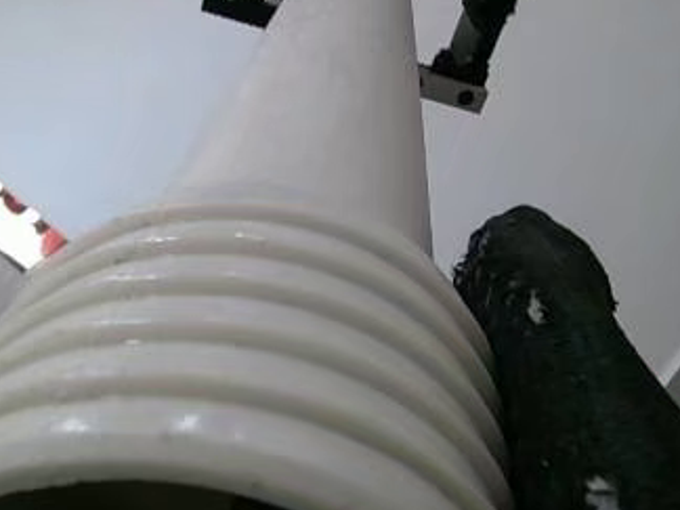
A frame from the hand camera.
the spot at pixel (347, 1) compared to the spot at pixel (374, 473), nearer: spot at pixel (374, 473)
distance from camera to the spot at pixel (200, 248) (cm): 7.0
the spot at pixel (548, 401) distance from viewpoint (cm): 6.6
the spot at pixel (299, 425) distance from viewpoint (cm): 6.3
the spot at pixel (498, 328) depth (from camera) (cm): 7.5
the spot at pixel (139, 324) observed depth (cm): 6.8
